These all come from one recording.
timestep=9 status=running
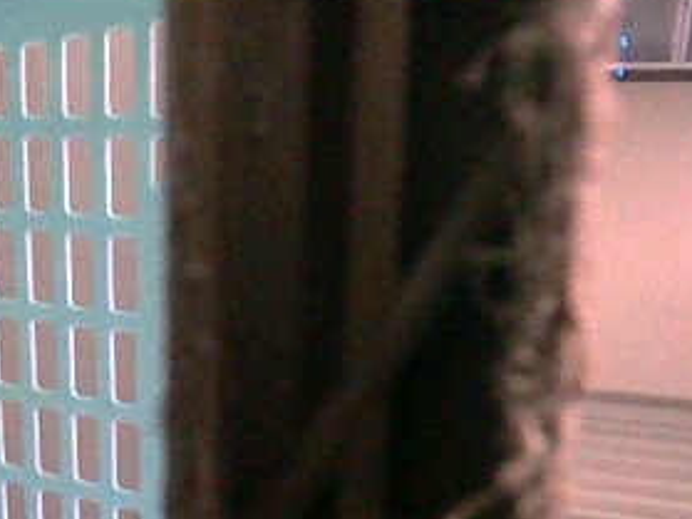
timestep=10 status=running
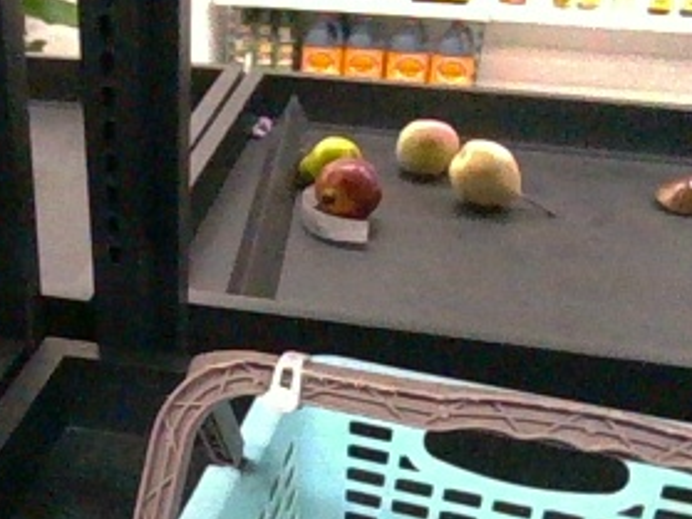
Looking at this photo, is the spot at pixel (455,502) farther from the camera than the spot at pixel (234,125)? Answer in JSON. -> {"estimate": false}
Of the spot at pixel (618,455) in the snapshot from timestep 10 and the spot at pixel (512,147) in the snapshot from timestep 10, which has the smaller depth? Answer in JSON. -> {"estimate": "spot at pixel (618,455) in the snapshot from timestep 10"}
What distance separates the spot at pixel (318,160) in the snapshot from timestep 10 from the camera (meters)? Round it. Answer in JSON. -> {"estimate_m": 1.28}
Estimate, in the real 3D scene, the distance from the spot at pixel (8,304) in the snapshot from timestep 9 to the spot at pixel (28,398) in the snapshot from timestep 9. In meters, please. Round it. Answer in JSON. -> {"estimate_m": 0.03}
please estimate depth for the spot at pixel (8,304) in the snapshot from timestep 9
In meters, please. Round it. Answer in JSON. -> {"estimate_m": 0.30}
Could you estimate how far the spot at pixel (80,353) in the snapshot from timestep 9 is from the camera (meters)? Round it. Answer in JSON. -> {"estimate_m": 0.29}
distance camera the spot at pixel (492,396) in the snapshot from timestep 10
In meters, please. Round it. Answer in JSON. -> {"estimate_m": 0.32}
